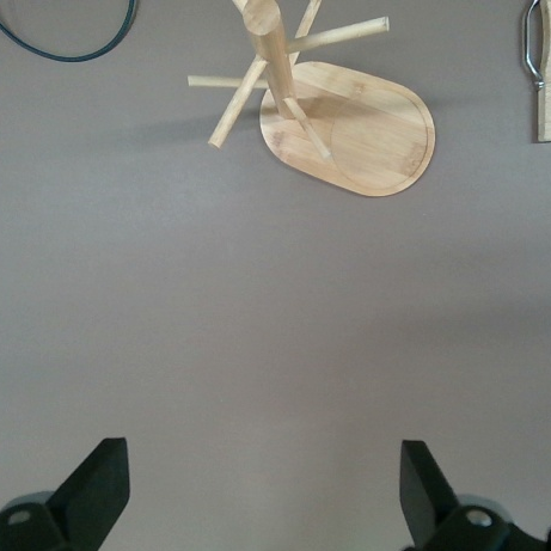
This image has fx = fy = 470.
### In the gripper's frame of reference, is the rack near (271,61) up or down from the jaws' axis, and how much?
Up 0.219m

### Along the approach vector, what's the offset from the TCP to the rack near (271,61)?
Around 0.203m

